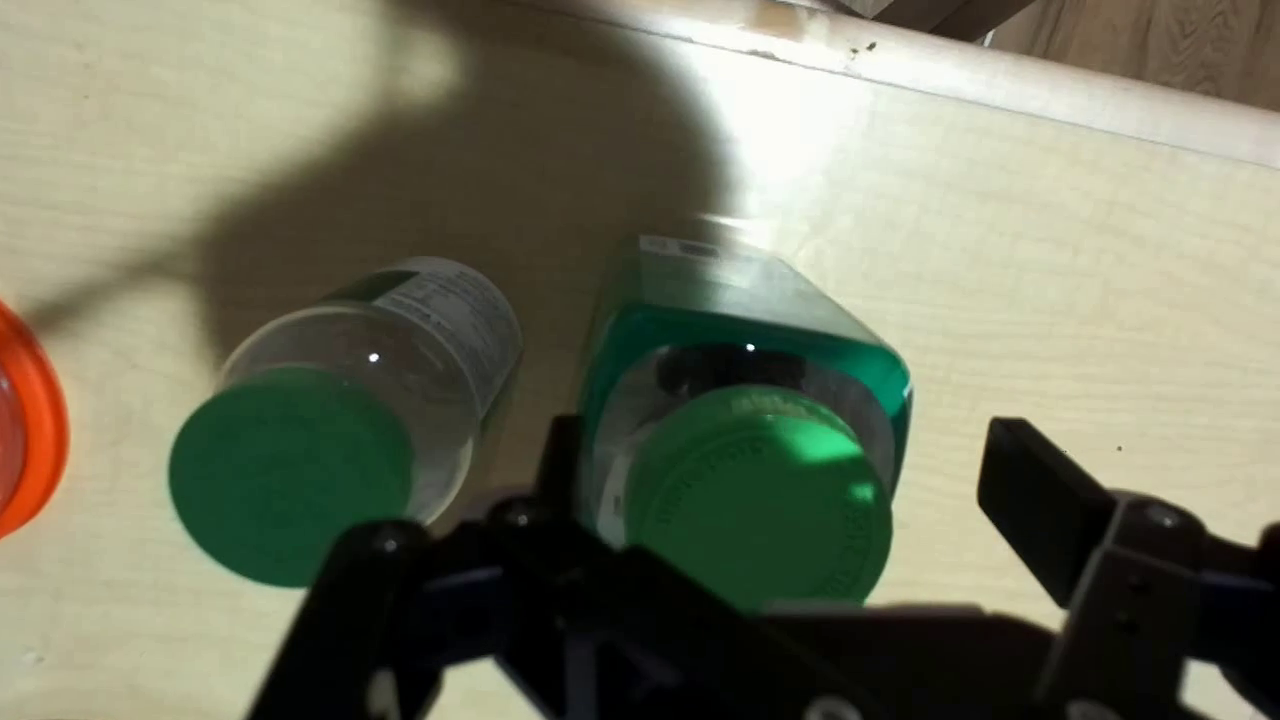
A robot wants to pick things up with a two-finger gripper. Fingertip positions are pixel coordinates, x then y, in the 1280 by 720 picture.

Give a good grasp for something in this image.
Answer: [[180, 403], [489, 415]]

